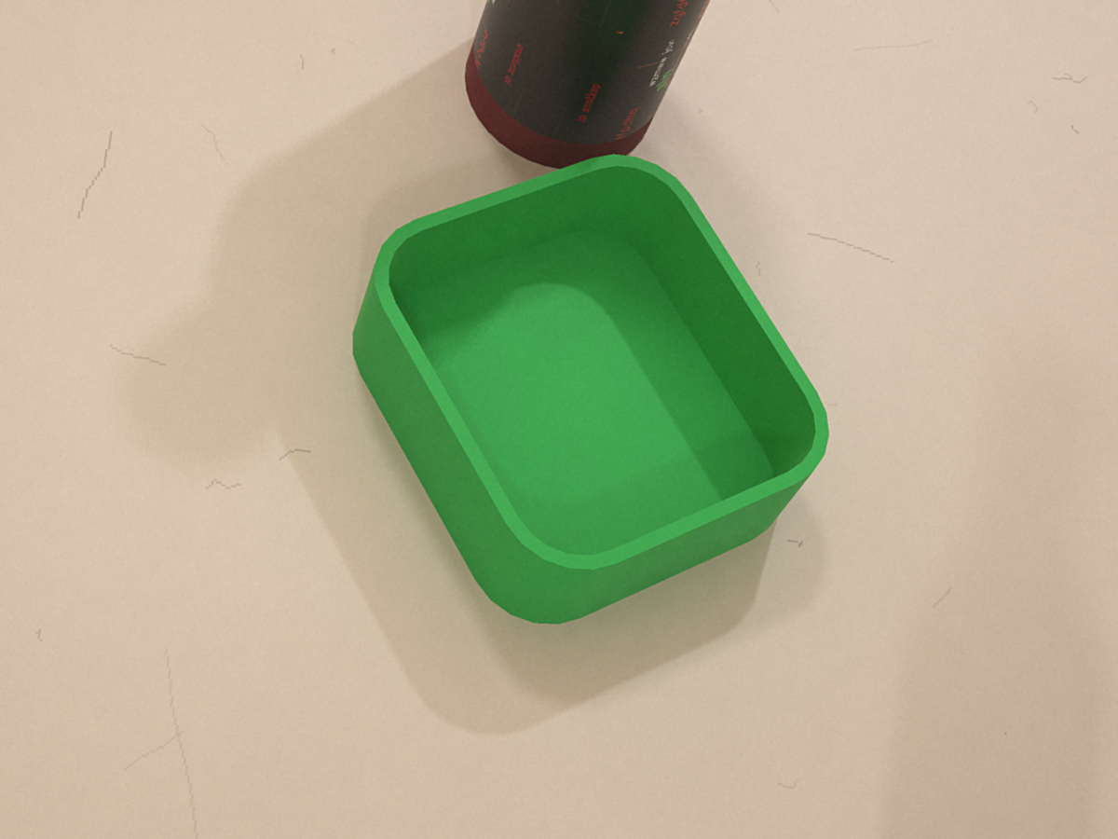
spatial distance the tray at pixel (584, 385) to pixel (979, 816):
173 mm
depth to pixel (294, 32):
675 mm
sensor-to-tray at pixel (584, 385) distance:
636 mm
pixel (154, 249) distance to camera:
625 mm
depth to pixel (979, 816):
605 mm
